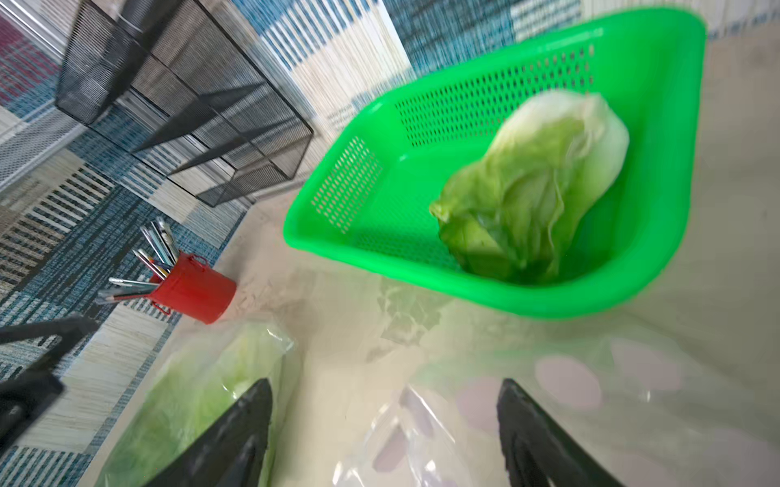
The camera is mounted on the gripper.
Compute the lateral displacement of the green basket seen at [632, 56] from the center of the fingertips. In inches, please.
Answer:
8.0 in to the right
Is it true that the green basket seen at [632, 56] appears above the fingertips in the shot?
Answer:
yes
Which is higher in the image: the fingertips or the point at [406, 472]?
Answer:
the fingertips
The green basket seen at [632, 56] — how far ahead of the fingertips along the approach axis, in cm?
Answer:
about 20.5 cm
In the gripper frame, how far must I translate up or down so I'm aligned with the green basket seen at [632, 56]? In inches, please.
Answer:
4.5 in up
